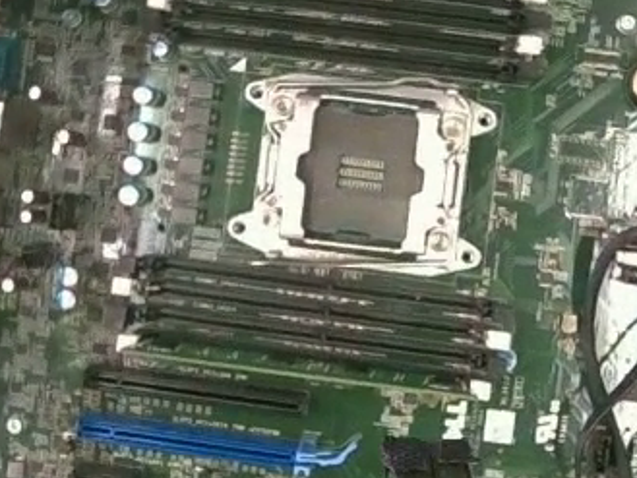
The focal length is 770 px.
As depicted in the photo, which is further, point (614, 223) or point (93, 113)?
point (93, 113)

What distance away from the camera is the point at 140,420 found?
0.329 m

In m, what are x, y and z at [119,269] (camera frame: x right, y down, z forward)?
(-0.082, 0.012, 0.328)

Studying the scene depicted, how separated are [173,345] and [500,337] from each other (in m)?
0.134

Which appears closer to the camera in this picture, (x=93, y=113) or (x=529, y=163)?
(x=529, y=163)

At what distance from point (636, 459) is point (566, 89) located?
0.499ft

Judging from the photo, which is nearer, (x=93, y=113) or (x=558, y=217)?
(x=558, y=217)

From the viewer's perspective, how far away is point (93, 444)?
1.093 feet

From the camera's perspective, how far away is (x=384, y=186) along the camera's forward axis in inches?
12.20

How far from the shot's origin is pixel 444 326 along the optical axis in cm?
30.7

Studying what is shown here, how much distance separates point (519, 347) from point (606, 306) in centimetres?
3.9

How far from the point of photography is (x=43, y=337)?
0.334 meters

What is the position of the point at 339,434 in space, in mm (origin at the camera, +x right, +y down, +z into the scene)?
(9, 80, 319)

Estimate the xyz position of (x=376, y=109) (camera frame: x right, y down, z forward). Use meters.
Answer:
(0.024, -0.053, 0.308)

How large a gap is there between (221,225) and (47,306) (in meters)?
0.081

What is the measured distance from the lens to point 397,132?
1.011ft

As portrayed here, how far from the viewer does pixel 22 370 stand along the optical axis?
336 millimetres

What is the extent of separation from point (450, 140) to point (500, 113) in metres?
0.024

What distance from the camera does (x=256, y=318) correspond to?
32.0 cm

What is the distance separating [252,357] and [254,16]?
0.462ft

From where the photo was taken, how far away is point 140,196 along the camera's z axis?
1.048 ft
